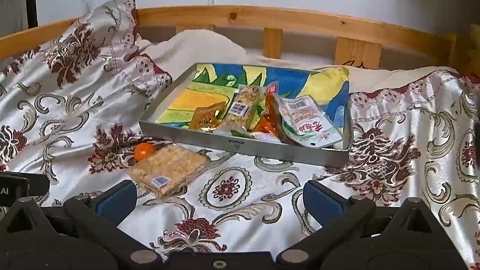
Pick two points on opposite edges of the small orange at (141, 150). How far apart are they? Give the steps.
Actual size ≈ 3.4 cm
Endpoints: (133, 155), (153, 145)
Size in pixels = √((153 − 133)² + (155 − 145)²) = 22 px
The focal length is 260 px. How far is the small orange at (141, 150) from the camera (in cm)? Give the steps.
Distance = focal length × actual size / size in pixels = 260 × 3.4 / 22 = 40.2 cm
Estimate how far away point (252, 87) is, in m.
0.480
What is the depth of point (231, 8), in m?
0.631
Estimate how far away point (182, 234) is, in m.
0.240
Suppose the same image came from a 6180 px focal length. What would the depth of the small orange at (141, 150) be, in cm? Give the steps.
Distance = focal length × actual size / size in pixels = 6180 × 3.4 / 22 = 955.1 cm
